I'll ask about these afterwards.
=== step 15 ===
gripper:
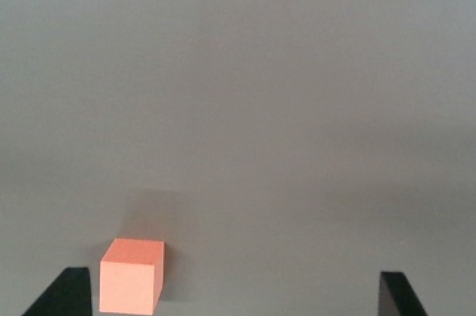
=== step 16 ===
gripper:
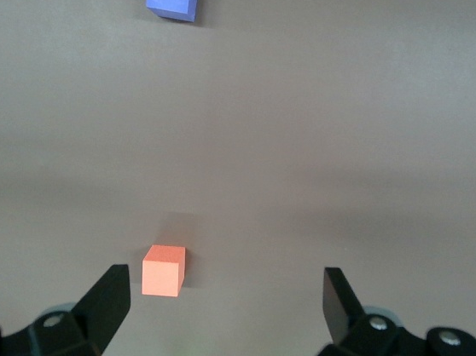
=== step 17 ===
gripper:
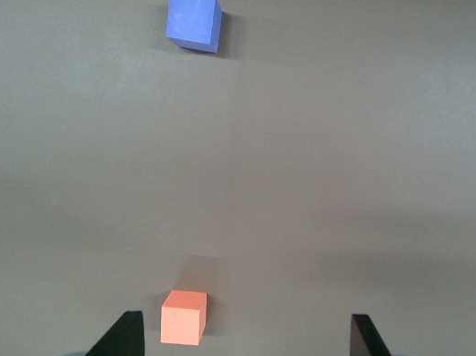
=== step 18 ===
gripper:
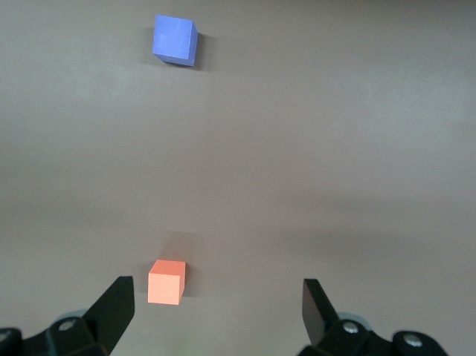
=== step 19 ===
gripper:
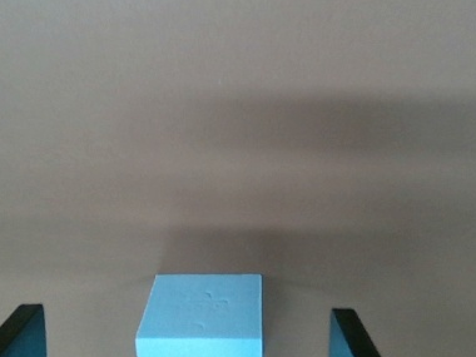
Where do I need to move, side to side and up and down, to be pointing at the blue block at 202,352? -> Right: 0.1 cm; down: 4.5 cm
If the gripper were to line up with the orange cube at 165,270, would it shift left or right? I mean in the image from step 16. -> Left
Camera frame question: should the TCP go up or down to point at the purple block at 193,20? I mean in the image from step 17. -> Up
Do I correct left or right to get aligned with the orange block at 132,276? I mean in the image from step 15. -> Left
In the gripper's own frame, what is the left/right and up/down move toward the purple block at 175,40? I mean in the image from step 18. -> Left: 9.1 cm; up: 24.9 cm
